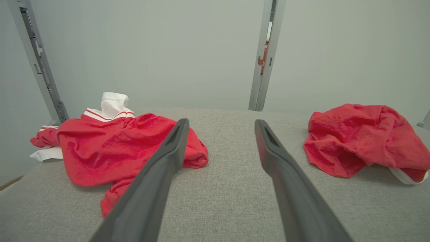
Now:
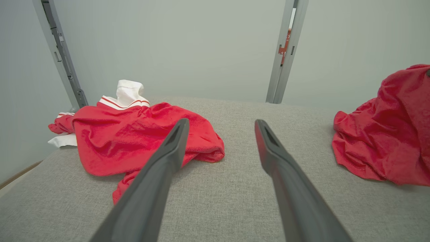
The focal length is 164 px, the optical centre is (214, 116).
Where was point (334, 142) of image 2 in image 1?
[306, 144]
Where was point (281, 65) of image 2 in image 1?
[261, 74]
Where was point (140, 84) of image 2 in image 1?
[125, 96]
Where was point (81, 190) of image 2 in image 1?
[68, 202]
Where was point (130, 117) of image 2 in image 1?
[115, 128]
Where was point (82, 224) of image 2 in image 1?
[71, 234]
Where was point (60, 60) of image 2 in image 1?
[40, 72]
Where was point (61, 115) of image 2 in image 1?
[43, 128]
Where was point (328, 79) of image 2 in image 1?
[303, 87]
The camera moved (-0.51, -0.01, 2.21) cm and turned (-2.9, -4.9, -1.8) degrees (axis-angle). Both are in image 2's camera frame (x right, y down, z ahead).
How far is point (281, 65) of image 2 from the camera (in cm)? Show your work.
Same point in image 1: (261, 74)
Lens distortion: small
Without the rotation = (261, 74) rotated by (2.9, 4.9, 1.8) degrees = (279, 65)
Parallax in x = 279 - 281 = -2 px, too small to triangulate
Depth by eye ≈ 70.2 cm
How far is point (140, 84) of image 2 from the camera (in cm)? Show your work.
Same point in image 1: (125, 96)
Lens distortion: small
Without the rotation = (125, 96) rotated by (2.9, 4.9, 1.8) degrees = (143, 86)
Parallax in x = 143 - 140 = 3 px, too small to triangulate
Depth by eye ≈ 34.4 cm
